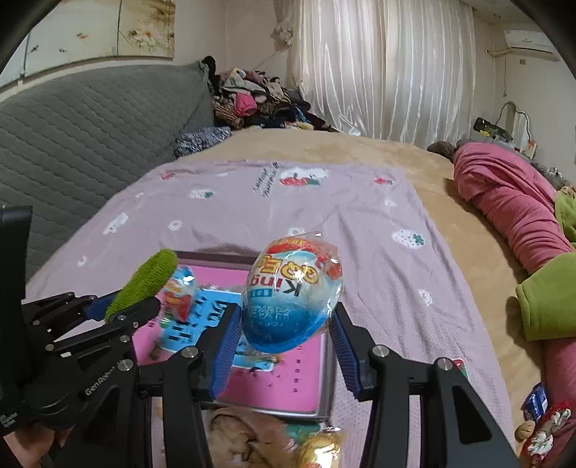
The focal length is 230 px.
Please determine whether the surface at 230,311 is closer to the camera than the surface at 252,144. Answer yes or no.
yes
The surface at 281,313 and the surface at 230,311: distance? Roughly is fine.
about 1 inch
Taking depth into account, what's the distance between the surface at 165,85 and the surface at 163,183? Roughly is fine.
about 30 inches
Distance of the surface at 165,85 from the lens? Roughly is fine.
about 36 inches
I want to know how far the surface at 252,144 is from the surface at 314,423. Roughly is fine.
about 45 inches
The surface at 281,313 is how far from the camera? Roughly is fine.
about 4 inches
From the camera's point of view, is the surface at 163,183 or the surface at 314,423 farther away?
the surface at 163,183
